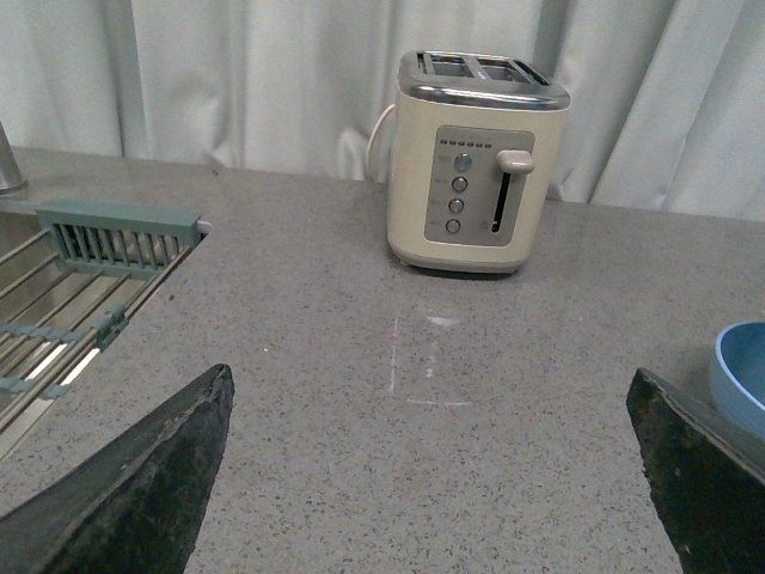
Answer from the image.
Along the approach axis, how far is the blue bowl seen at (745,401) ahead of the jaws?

Approx. 14.8 cm

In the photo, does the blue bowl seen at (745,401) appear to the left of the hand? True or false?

False

